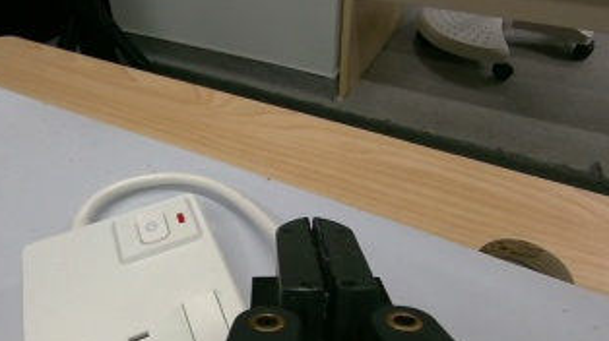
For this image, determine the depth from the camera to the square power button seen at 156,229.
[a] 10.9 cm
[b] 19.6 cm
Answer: [b] 19.6 cm
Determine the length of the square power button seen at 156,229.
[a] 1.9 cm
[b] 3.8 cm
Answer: [b] 3.8 cm
